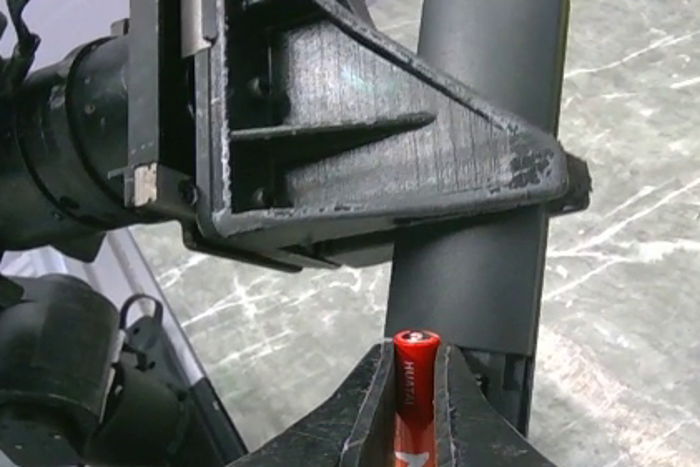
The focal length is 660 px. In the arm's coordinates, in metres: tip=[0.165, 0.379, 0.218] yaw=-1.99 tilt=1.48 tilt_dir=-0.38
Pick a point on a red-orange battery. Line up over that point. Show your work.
Red-orange battery: pixel (414, 346)
Spot straight below the gripper: (415, 361)
Error right in the picture: about 0.005 m
Error up in the picture: about -0.001 m
Picture right, in the arm's axes = (cos(yaw), sin(yaw)) = (cos(-1.99), sin(-1.99)) = (-0.407, -0.913)
Picture up, in the arm's axes = (-sin(yaw), cos(yaw)) = (0.913, -0.407)
Move = error right * picture right + error up * picture up = 0.005 * (-0.407, -0.913) + (-0.001) * (0.913, -0.407) = (-0.003, -0.004) m
New position = tip + move = (0.165, 0.379) + (-0.003, -0.004) = (0.162, 0.375) m
Length of the move = sqrt((-0.003)^2 + (-0.004)^2) = 0.005 m
Lined up to begin with (within 0.02 m)? 0.005 < 0.02, so yes
